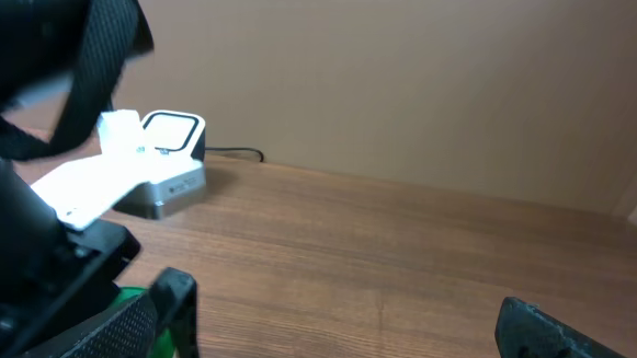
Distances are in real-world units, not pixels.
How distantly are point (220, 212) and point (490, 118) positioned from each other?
1.489 ft

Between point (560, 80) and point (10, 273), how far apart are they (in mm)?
678

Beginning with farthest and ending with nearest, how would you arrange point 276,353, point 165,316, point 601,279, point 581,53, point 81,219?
point 581,53 > point 601,279 > point 276,353 > point 81,219 > point 165,316

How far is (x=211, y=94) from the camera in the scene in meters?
0.598

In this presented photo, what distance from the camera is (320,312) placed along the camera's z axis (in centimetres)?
33.8

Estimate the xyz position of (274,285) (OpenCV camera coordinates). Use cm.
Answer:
(-4.5, 10.9, 36.4)

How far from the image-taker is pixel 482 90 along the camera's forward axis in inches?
22.33

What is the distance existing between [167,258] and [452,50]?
0.493 metres

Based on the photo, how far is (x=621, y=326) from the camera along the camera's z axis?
375 millimetres

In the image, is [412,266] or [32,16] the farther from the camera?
[412,266]

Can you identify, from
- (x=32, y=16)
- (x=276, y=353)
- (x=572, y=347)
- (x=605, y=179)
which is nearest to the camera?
(x=572, y=347)

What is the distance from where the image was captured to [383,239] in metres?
0.467

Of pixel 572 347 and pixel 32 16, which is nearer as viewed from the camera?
pixel 572 347

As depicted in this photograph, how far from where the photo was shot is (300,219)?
483mm

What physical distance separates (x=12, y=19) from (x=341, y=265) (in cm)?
35.7

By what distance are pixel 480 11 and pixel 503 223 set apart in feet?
1.066

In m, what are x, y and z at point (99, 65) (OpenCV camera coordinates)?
(-0.064, -0.033, 0.105)

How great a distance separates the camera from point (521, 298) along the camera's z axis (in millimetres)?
395

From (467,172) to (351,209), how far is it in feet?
0.807

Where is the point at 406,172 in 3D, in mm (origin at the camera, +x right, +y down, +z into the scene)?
(157, -12, 635)

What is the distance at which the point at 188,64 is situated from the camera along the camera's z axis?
58.0cm

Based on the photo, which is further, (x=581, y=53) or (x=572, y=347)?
(x=581, y=53)

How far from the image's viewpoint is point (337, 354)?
0.977ft
